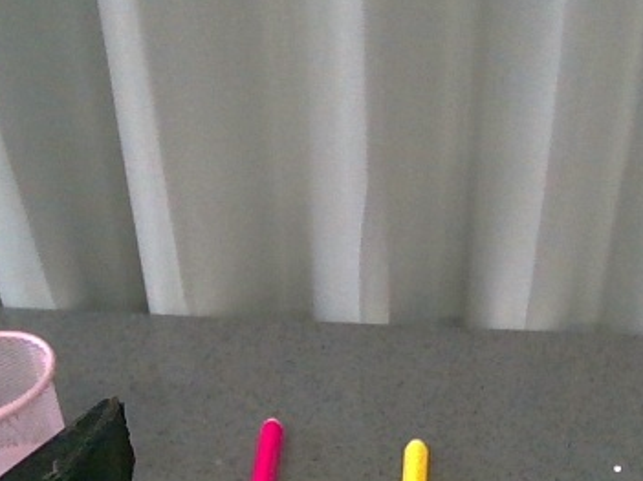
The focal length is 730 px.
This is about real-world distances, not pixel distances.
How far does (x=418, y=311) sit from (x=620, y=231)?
0.624 feet

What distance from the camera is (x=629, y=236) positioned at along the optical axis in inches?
24.03

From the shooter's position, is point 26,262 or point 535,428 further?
point 26,262

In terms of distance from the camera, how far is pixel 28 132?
0.61 m

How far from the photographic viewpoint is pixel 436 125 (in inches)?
23.35

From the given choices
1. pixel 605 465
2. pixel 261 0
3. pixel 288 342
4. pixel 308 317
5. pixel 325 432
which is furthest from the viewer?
pixel 308 317

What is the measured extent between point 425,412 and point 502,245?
160 mm

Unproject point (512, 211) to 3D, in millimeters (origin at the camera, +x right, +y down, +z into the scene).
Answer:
(155, -24, 586)

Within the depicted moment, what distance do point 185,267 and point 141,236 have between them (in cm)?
4.6

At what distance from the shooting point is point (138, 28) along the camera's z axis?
0.54 metres

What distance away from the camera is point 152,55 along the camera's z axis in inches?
21.67

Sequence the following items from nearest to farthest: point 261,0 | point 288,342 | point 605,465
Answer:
point 605,465
point 261,0
point 288,342

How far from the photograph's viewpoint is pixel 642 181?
585mm

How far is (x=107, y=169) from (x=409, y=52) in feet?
0.97

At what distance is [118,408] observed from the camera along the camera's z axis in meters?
0.10

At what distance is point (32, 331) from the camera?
0.65 metres

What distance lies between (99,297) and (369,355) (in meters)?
0.29

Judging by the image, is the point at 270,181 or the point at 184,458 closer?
the point at 184,458

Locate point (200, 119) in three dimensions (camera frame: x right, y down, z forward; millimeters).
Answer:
(-96, -96, 593)

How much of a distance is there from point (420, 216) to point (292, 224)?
0.12 m

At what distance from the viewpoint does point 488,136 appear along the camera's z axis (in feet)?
1.91

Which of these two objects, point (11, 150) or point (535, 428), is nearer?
point (535, 428)

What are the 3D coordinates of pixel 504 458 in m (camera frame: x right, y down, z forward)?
(0.125, 0.149, 0.487)
